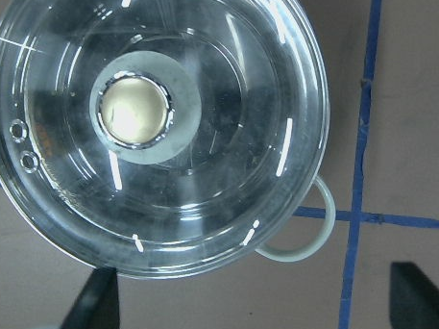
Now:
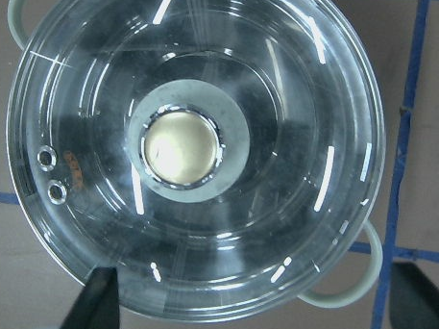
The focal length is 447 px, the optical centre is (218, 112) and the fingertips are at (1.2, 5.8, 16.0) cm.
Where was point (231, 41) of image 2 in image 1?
[196, 22]
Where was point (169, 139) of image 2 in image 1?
[123, 103]
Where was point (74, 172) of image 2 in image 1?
[43, 142]
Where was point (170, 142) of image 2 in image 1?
[124, 106]
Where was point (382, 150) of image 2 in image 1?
[327, 111]
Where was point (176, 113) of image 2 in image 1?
[129, 80]
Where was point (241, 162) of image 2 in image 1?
[194, 124]
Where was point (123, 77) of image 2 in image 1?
[94, 59]
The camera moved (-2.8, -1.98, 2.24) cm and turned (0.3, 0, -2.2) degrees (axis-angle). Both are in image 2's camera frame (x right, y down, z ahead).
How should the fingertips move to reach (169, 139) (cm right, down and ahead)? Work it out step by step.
Match in image 1: (123, 103)
Lens distortion: small
Without the rotation = (123, 103) rotated by (-0.3, 0, 2.2) degrees = (123, 102)
Shift in x = 123 - 169 = -46 px
Pixels from centre = 123 - 218 = -95 px
Depth = (focal length × move right - pixels from centre × move ahead) / shift = (447 × (-2.8) - (-95) × 2.24) / (-46) = (-1251.6 - (-212.8)) / (-46) = -1038.8 / (-46) = 22.6 cm
Right of the camera = (x - centre x) × depth / focal length = (169 - 218) × 22.6 / 447 = -2.5 cm
Down from the camera = (y - centre y) × depth / focal length = (139 - 112) × 22.6 / 447 = 1.4 cm
From the fingertips = (right, down, depth) - fingertips = (-2.5, 1.4, 22.6) - (1.2, 5.8, 16.0) = (-3.7, -4.4, 6.6) cm
If I closed now, would that point be between the fingertips? no
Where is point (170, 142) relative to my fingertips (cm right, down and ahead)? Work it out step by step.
Match in image 1: (124, 106)
Lens distortion: small
Without the rotation = (124, 106) rotated by (-0.3, 0, 2.2) degrees = (124, 105)
Shift in x = 124 - 170 = -46 px
Pixels from centre = 124 - 218 = -94 px
Depth = (focal length × move right - pixels from centre × move ahead) / shift = (447 × (-2.8) - (-94) × 2.24) / (-46) = (-1251.6 - (-210.56)) / (-46) = -1041.04 / (-46) = 22.6 cm
Right of the camera = (x - centre x) × depth / focal length = (170 - 218) × 22.6 / 447 = -2.4 cm
Down from the camera = (y - centre y) × depth / focal length = (142 - 112) × 22.6 / 447 = 1.5 cm
From the fingertips = (right, down, depth) - fingertips = (-2.4, 1.5, 22.6) - (1.2, 5.8, 16.0) = (-3.6, -4.3, 6.6) cm
If I closed now, would that point be between the fingertips? no
